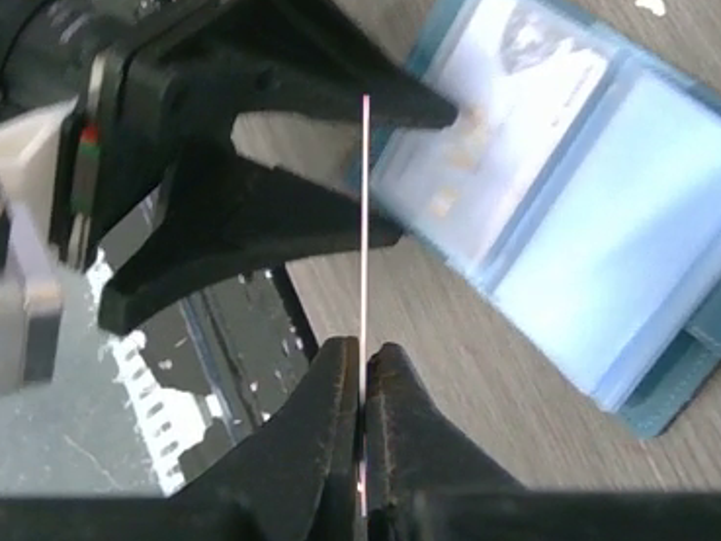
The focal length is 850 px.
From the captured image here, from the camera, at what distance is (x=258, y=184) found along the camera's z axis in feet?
1.071

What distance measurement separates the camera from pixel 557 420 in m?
0.303

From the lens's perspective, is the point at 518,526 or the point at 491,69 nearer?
the point at 518,526

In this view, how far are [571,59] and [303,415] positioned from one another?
0.694 feet

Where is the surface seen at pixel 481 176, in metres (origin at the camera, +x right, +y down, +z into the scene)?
(0.044, -0.034, 0.306)

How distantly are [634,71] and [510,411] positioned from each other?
5.09 inches

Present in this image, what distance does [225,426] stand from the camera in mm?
408

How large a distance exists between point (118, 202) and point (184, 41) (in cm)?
5.5

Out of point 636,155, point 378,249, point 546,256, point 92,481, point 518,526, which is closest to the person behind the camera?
point 518,526

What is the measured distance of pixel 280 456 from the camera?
92 mm

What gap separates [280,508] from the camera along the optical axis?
0.078 m

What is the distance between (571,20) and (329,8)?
0.273 feet

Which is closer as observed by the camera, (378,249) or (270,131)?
(378,249)

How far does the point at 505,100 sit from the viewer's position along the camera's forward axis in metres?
0.298

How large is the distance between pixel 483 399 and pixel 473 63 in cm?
12.5

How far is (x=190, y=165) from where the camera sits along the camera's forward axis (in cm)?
31.0

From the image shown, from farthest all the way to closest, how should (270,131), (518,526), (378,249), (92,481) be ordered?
1. (92,481)
2. (270,131)
3. (378,249)
4. (518,526)

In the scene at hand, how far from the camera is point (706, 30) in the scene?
0.264 m

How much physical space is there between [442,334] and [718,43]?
0.144 m

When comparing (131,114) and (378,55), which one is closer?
(131,114)

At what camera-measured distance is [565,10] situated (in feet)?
0.957

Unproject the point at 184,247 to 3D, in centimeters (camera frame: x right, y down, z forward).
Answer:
(-6.0, -0.8, 29.1)

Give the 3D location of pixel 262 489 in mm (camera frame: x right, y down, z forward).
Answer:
(-9, 21, 83)
